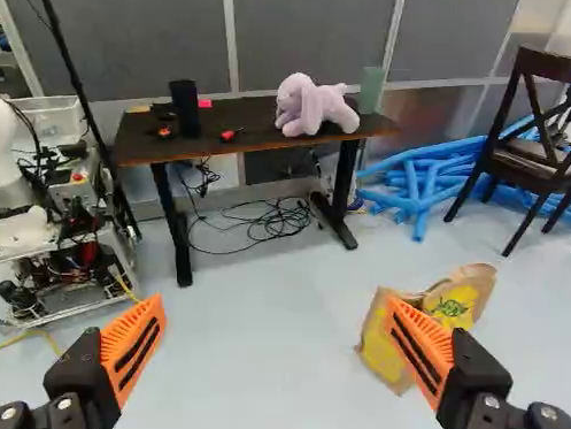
farther from camera (the yellow-and-brown bag vs the point at (394, 188)): The point at (394, 188).
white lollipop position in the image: Not in view.
dark wooden table position in the image: (145, 144)
the lilac plush animal observed depth: 0.99 metres.
